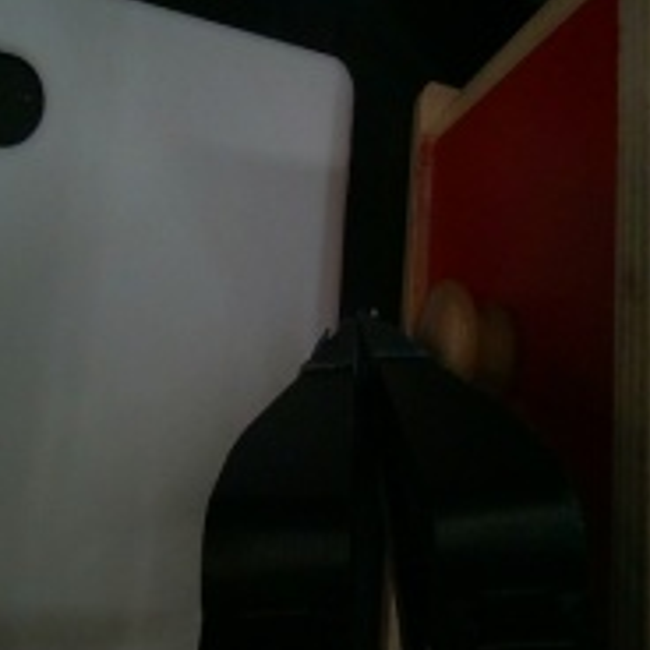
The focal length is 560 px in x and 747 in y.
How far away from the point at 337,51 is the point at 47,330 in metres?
0.115

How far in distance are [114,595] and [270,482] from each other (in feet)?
0.320

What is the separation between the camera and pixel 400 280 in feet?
0.621

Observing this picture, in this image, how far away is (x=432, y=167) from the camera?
18.4cm

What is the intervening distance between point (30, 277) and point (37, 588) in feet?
0.205

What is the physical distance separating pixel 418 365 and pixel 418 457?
0.029 metres

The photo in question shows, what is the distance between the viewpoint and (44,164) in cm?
15.9

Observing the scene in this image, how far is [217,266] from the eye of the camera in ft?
0.559

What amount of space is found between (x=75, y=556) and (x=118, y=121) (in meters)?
0.094

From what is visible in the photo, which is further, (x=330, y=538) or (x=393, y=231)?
(x=393, y=231)

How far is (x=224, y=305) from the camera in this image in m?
0.170

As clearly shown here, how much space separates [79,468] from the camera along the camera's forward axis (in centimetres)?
15.5

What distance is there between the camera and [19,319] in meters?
0.154

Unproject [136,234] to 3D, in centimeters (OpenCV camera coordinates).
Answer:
(-5.6, -2.0, 16.5)

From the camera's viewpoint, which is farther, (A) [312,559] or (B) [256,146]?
(B) [256,146]

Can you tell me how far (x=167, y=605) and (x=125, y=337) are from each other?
5.7 cm

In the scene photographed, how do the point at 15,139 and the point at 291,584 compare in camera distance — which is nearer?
the point at 291,584

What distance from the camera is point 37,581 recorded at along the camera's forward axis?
14.9 cm

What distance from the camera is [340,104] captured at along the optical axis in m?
0.187

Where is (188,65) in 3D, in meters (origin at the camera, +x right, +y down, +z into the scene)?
(-0.043, -0.062, 0.173)

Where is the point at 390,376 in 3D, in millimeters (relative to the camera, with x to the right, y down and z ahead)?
(13, 7, 109)
